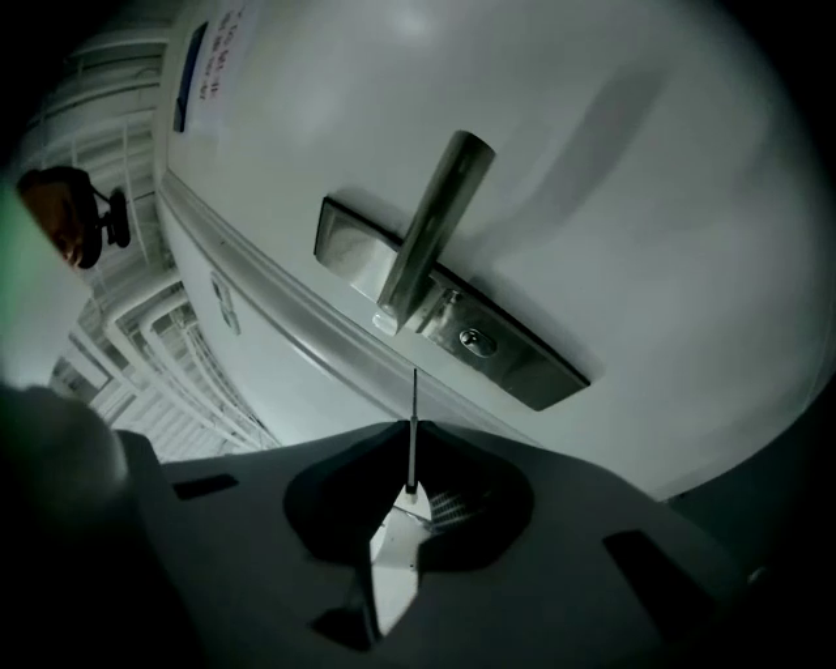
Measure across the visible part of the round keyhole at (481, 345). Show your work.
True span: about 4.0 cm
Edges: (461, 330), (493, 354)
Span in the image = sqrt((493 - 461)^2 + (354 - 330)^2) = 40 px
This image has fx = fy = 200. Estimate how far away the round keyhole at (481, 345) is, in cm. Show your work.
Distance = focal length * true span / span in the image = 200 * 4.0 / 40 = 20.0 cm
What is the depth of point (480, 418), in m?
0.268
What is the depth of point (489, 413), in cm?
25.9
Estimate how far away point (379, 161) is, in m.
0.136
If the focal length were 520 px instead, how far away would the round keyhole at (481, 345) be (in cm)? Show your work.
Distance = focal length * true span / span in the image = 520 * 4.0 / 40 = 52.0 cm
